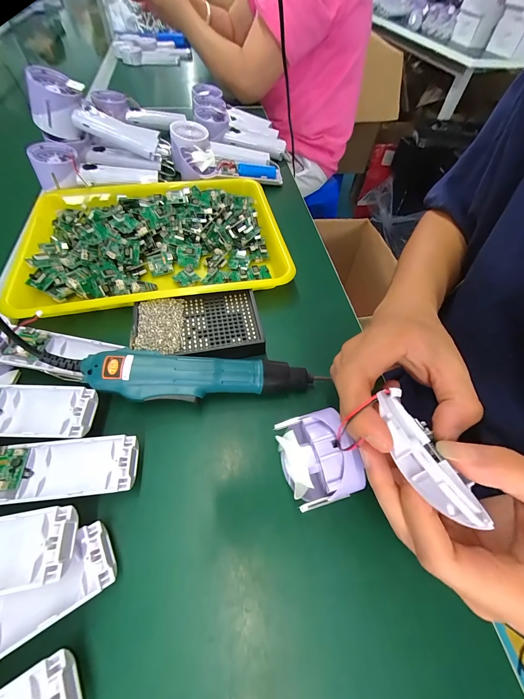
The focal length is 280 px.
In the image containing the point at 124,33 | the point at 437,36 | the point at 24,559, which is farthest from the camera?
the point at 437,36

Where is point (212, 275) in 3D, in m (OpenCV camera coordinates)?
(-0.063, -0.095, 0.355)

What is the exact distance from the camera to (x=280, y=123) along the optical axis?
2.580 feet

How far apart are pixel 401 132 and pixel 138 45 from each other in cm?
166.4

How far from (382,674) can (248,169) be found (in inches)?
23.73

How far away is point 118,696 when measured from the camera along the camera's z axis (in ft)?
0.585

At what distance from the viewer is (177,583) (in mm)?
200

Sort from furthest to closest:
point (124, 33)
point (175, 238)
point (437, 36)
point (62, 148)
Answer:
point (437, 36), point (124, 33), point (62, 148), point (175, 238)

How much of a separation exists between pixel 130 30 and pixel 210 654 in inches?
50.40

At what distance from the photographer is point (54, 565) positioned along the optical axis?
0.170m

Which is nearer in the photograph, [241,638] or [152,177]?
[241,638]

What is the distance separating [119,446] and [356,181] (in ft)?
5.710

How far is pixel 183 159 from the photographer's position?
435 millimetres

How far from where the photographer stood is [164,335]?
293 millimetres

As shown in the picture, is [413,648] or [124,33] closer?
[413,648]

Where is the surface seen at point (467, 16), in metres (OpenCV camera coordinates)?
(0.772, -1.251, 1.039)

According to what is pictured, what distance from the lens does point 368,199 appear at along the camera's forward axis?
1561 millimetres

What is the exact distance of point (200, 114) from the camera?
49.7 cm

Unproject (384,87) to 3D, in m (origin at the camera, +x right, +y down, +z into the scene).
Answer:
(0.477, -1.020, 1.074)

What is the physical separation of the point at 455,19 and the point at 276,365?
68.42 inches

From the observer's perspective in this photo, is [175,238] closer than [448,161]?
Yes

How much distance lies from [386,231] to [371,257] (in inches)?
19.76

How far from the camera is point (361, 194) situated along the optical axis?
1.549 metres
